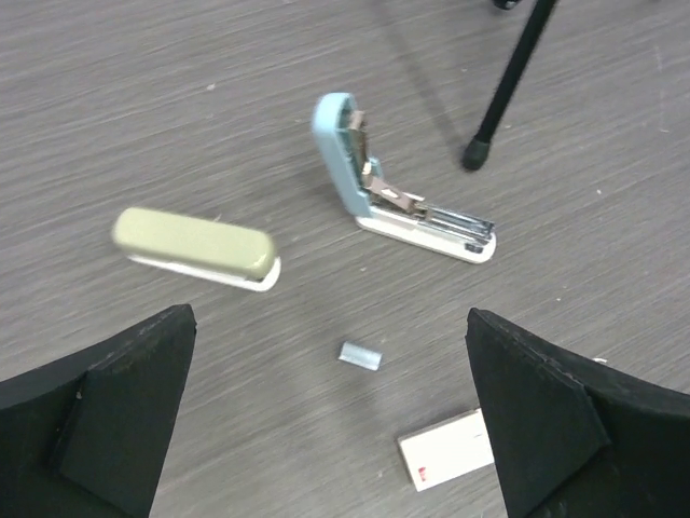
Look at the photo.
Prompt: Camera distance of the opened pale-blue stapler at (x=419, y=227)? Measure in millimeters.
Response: Depth: 333mm.

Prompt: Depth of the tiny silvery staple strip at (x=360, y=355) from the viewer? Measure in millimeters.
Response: Maybe 313mm.

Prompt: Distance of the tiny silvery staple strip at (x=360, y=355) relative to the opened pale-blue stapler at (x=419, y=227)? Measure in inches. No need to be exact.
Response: Close to 4in.

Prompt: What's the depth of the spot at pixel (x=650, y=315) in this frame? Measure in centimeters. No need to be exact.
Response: 35cm or so.

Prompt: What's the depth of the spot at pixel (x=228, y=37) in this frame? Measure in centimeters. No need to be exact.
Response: The spot at pixel (x=228, y=37) sits about 39cm away.

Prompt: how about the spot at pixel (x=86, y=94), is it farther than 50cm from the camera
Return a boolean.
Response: false

